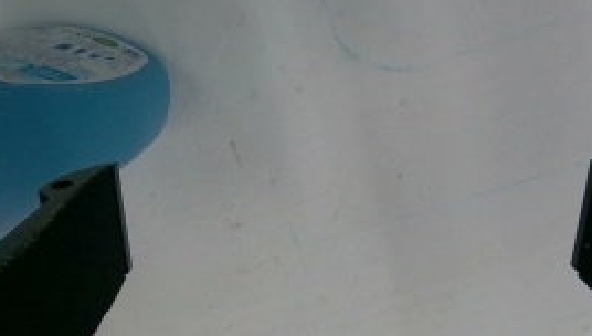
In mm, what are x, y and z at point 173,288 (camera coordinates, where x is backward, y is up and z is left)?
(-272, -67, 69)

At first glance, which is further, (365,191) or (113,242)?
(365,191)

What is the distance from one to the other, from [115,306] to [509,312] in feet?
0.73

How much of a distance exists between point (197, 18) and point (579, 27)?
0.567ft

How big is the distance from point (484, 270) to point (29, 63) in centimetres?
23.3

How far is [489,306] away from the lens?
0.27 meters

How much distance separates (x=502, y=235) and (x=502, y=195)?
2.3 cm

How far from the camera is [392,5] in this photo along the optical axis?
0.696 ft

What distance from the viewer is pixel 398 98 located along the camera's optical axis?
8.95 inches

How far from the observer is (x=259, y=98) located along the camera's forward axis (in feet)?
0.75

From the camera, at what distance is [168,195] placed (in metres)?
0.25

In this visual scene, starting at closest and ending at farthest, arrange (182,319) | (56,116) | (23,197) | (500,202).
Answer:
(23,197)
(56,116)
(500,202)
(182,319)

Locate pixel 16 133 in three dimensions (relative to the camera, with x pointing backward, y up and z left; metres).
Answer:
(-0.115, 0.008, 0.067)

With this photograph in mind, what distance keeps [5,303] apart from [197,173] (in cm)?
18.4

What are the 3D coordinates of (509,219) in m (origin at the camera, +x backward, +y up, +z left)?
(-0.248, -0.027, -0.110)

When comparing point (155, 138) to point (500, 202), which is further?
point (500, 202)

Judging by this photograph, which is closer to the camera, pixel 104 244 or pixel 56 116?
pixel 104 244

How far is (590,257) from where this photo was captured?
9.7cm

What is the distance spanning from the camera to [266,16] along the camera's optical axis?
0.708 feet

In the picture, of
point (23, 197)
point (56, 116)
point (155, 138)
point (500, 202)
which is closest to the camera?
point (23, 197)

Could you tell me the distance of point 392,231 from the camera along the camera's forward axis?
25.3 cm

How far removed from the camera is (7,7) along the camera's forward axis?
0.719ft

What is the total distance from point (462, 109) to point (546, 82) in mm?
40
